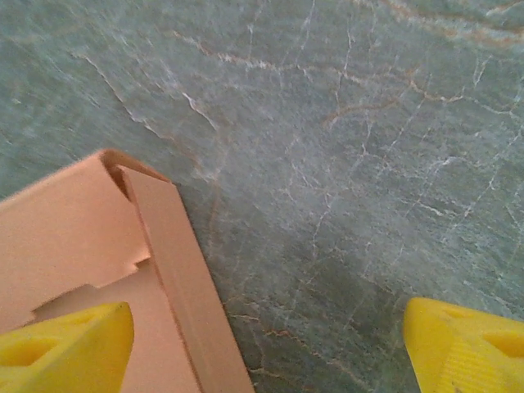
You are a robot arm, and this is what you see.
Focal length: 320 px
How far in front of the end effector tip, along its axis, is the paper box near x=97, y=233 (cm)? 1.9
does the tool need to go right to center on the paper box near x=97, y=233 no
How far should the fingers shift up or down, in the wrist frame, to be in line with the paper box near x=97, y=233 (cm)? Count up as positive. 1.6
